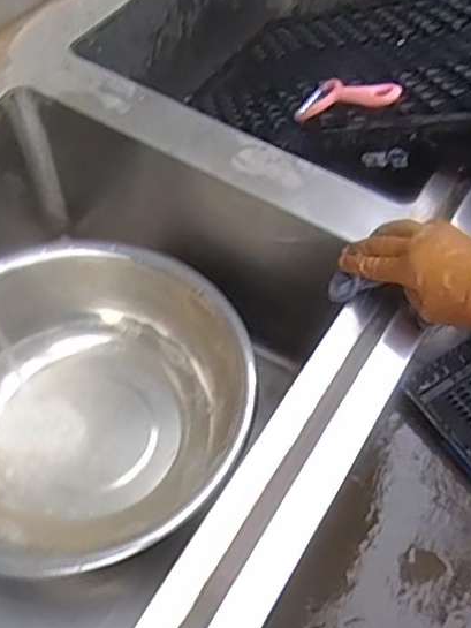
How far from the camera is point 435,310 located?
0.546 m

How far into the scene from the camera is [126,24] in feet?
2.802

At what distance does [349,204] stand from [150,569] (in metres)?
0.431

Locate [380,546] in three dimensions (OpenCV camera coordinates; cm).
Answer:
(26.0, 41.6, 122.6)

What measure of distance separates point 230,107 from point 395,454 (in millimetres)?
723

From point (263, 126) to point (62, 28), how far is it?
243 millimetres

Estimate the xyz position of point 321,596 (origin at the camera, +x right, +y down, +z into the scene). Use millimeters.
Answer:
(149, 483, 1181)

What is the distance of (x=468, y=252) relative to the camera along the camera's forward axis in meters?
0.542

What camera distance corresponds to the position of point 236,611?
1147 millimetres

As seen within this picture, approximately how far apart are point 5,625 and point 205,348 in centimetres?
33.1

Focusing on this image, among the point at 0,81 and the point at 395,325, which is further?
the point at 0,81

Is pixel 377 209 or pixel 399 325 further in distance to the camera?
pixel 377 209

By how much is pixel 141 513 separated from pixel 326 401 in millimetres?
243

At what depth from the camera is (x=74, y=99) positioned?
0.727 metres

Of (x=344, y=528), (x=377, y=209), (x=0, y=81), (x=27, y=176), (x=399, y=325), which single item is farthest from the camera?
(x=344, y=528)

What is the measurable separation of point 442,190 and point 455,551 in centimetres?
78.2

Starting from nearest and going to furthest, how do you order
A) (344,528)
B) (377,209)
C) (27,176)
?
1. (377,209)
2. (27,176)
3. (344,528)

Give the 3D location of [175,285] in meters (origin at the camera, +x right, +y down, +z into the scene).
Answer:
(-0.063, -0.030, 0.765)

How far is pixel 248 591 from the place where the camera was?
1.169m

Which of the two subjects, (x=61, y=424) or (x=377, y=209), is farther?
(x=61, y=424)

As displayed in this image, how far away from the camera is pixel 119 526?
2.366 ft

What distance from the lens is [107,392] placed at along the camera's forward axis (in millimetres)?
798

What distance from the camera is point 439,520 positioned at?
1250 mm
